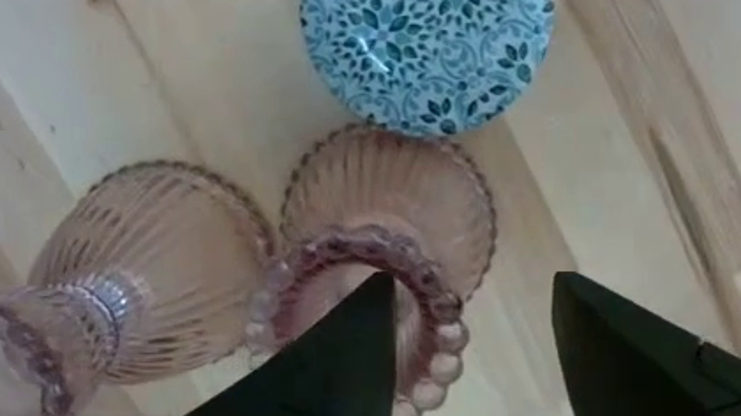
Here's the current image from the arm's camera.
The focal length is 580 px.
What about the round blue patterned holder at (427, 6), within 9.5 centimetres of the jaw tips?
yes
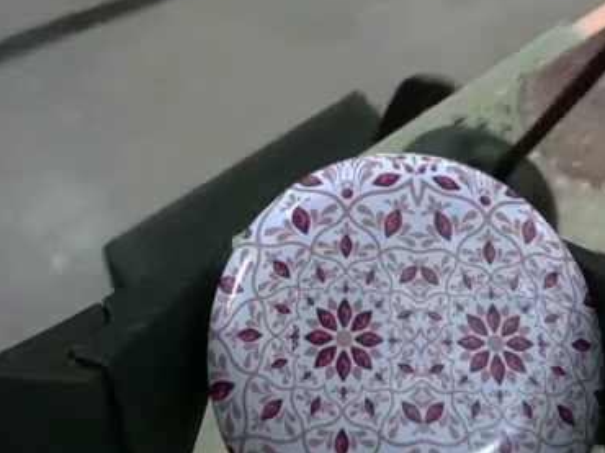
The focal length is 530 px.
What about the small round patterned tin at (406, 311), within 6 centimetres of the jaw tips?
yes
